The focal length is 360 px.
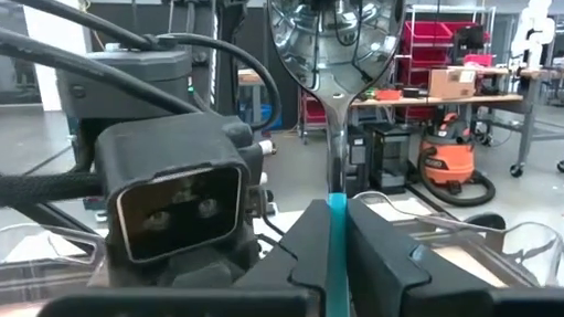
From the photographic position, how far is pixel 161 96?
0.549 feet

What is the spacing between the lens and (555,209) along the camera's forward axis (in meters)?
2.581

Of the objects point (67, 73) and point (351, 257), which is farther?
point (67, 73)

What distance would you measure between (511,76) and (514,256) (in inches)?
128.17

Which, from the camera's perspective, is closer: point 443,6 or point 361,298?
point 361,298

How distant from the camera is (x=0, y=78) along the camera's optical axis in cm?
518.3

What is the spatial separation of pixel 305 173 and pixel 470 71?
1.678m

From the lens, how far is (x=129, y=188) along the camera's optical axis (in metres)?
0.118

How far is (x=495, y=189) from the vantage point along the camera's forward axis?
2854 mm

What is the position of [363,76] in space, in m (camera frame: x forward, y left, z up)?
(0.109, -0.026, 0.025)

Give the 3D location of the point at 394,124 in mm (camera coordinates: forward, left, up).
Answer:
(3172, -1026, 311)

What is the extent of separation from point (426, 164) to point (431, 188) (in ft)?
0.683

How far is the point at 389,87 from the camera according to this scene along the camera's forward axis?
3.270 metres

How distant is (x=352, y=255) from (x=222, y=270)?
0.242 feet

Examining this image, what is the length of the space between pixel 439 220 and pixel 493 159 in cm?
370.1

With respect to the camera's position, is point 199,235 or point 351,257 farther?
point 199,235

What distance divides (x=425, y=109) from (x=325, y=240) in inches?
148.35

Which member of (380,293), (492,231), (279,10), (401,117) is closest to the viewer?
(380,293)

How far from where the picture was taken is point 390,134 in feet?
9.439

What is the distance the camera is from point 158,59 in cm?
17.4

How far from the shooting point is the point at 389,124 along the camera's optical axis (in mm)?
3167

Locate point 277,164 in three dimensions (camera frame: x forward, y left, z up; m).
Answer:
(3.623, 0.037, -0.055)

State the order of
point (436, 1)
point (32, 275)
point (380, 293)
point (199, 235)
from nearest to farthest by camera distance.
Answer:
point (380, 293) → point (199, 235) → point (32, 275) → point (436, 1)
